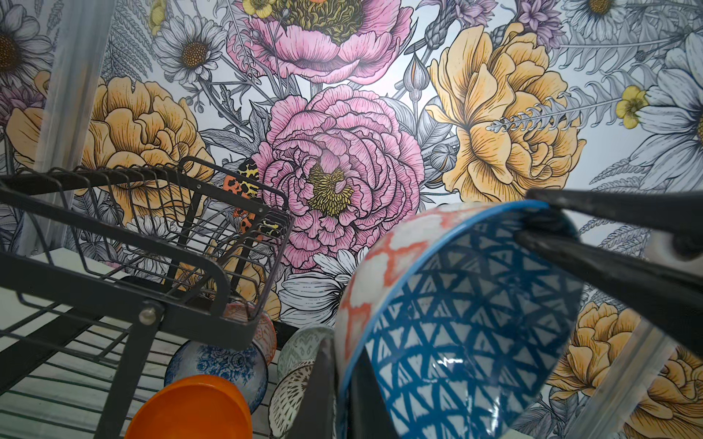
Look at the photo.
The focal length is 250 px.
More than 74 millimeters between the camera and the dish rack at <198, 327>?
yes
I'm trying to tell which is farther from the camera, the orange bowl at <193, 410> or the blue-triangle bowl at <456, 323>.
The orange bowl is deeper.
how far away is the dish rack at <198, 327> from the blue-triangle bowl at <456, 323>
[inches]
Straight line: 5.6 inches.
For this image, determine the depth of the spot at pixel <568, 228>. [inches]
About 3.6 inches from the camera.
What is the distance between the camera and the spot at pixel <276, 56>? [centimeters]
Close to 45.1 centimeters.
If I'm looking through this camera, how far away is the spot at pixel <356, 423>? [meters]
About 0.060 meters.
